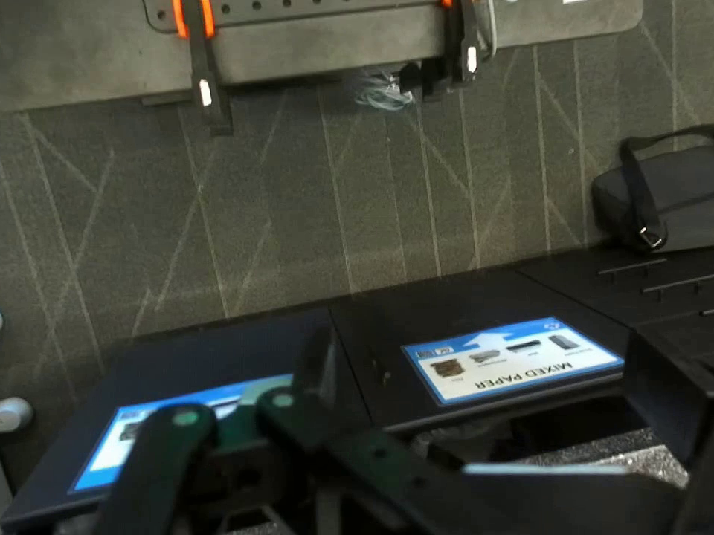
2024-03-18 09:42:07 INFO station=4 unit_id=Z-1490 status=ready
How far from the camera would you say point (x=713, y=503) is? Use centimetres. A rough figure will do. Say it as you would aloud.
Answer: Eight centimetres.
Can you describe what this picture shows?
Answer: A view from above of black bins with blue and white labels on a patterned carpet, with a grey table edge at the top, a dark bag at the right and blurry black gripper parts in the foreground.
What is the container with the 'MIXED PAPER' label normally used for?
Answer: Collecting paper for recycling
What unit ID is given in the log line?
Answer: Z-1490
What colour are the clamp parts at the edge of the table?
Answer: Black and orange
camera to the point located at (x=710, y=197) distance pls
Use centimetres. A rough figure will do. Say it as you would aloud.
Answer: One hundred twenty-two centimetres.
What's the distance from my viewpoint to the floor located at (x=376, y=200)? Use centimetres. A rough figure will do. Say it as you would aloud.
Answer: One hundred thirty centimetres.
